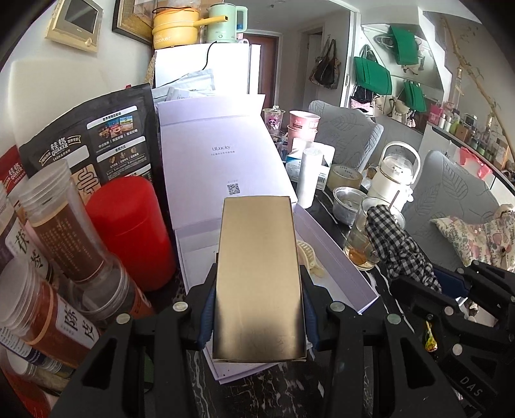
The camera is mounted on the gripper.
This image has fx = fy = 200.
- If you guide a person sharing the camera's view toward the red canister by clock directions, with 12 straight ahead, is it closer to 9 o'clock or 3 o'clock?
- 9 o'clock.
- Between saying the red canister is on the photo's right and saying it is on the photo's left, which is the mistake, the first or the second?
- The first.
